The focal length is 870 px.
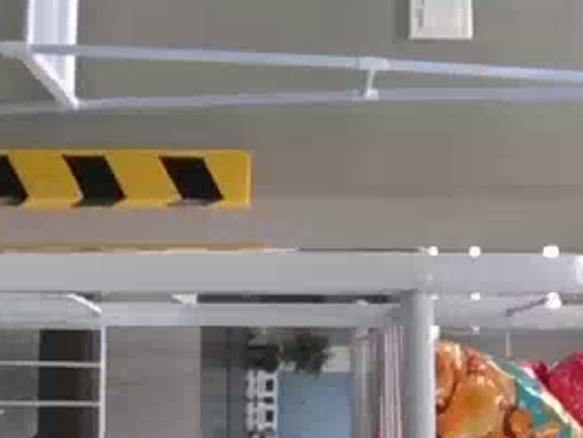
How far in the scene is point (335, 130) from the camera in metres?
1.69

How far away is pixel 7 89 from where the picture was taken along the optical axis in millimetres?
1700

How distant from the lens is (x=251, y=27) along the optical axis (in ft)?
5.71

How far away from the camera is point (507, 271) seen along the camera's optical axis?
377 millimetres

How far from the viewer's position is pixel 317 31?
173.2 cm

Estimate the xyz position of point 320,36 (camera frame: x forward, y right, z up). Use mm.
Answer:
(1730, 54, 361)

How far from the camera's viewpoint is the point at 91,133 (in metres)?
1.69

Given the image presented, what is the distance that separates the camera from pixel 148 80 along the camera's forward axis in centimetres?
170.2

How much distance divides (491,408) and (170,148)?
121.9 cm

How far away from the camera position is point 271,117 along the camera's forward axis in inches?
66.72

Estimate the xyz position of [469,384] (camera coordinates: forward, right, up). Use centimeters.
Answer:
(56.0, 11.4, -10.6)

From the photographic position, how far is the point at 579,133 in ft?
5.53

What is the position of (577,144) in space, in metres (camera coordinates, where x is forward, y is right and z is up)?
(1.682, 0.541, 0.142)
